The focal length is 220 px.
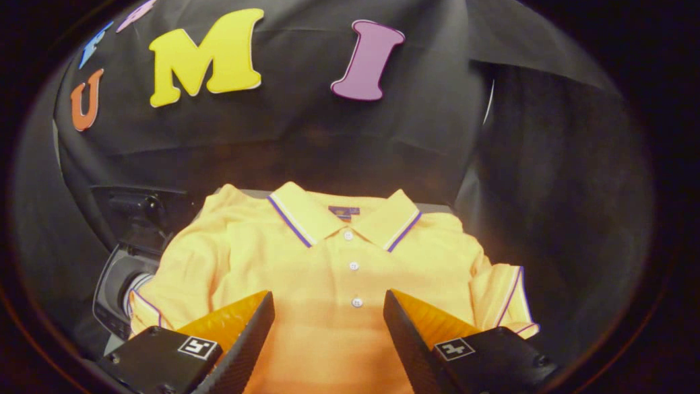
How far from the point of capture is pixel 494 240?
1.587 ft

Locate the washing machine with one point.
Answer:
(122,287)

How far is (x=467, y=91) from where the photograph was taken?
1.558 feet

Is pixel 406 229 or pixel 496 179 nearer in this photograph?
pixel 406 229

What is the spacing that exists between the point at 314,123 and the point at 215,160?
0.331 metres

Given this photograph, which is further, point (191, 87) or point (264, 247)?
point (191, 87)

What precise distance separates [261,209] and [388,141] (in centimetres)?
45.3

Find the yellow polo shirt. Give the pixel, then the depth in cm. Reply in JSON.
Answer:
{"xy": [328, 281], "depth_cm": 16.7}

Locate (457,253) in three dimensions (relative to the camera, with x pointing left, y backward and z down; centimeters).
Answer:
(-11.6, -20.3, 6.7)

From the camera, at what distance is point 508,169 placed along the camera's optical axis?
0.430 meters

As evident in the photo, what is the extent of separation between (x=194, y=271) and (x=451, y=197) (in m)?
0.712

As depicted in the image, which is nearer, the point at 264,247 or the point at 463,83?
the point at 264,247

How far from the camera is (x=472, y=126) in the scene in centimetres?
53.3

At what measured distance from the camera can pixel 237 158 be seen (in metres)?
0.574

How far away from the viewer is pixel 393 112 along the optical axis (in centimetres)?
53.6

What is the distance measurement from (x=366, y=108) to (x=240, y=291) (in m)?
0.543

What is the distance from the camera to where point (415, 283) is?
0.172m

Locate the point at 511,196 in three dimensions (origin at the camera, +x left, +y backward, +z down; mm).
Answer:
(-404, -430, -10)

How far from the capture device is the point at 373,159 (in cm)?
62.4
